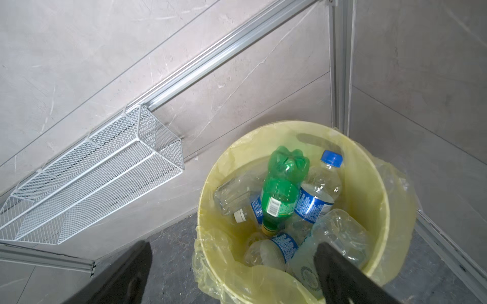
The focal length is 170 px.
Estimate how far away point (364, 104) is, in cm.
43.2
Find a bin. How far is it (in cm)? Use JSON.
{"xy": [378, 196], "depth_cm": 19.6}
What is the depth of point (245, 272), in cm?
23.7
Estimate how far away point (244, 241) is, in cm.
33.2
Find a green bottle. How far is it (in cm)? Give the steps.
Location: (288, 164)
Endpoints: (263, 185), (297, 197)
Apparent size = sqrt((297 - 263)^2 + (197 - 185)^2) = 36 px
Real size: about 5.8 cm
Depth = focal length * real size / apparent size = 170 * 5.8 / 36 = 27.4 cm
